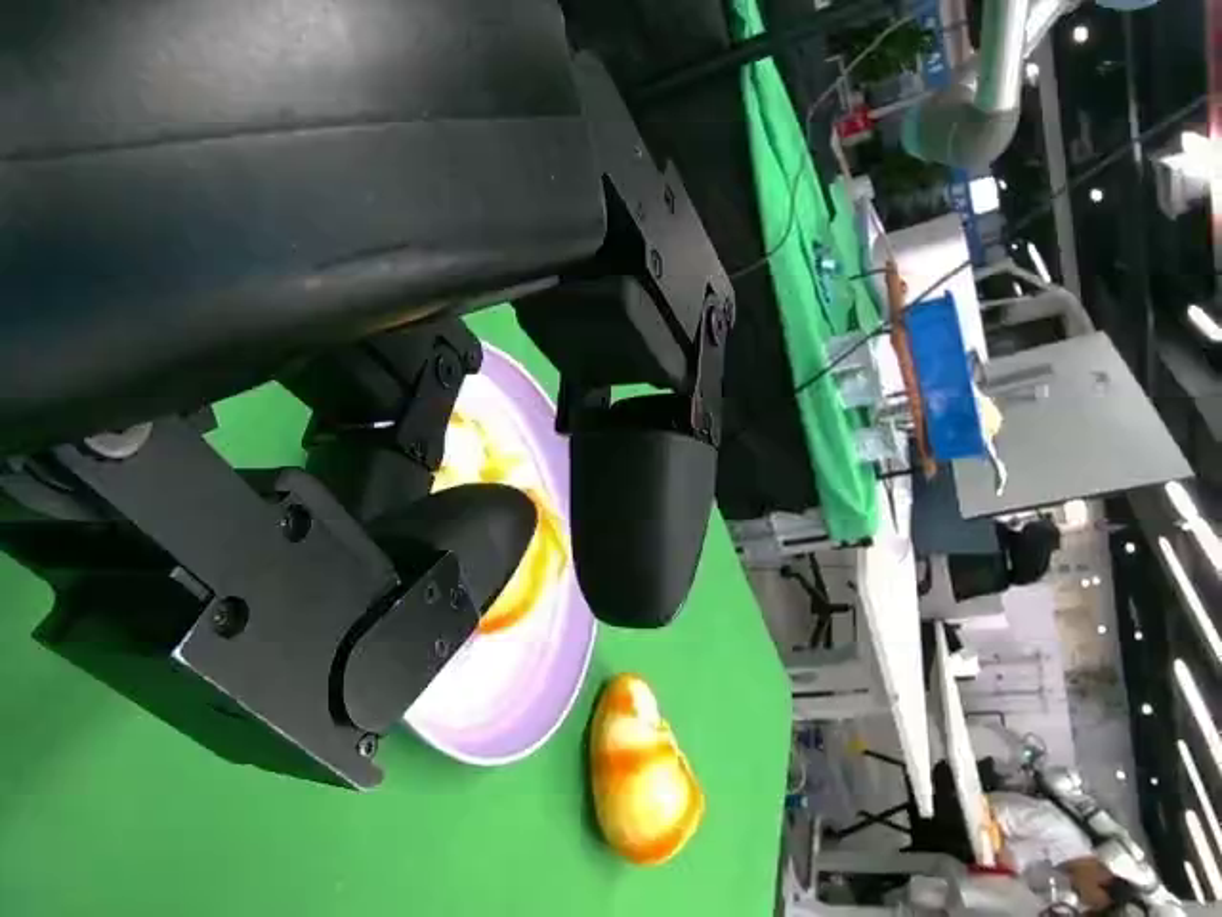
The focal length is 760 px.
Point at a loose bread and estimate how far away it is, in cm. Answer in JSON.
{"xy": [642, 772], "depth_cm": 41.1}
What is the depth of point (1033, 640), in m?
3.696
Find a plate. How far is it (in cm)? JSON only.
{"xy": [501, 709], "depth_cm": 36.2}
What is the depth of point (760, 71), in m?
1.002
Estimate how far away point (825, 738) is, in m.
2.675
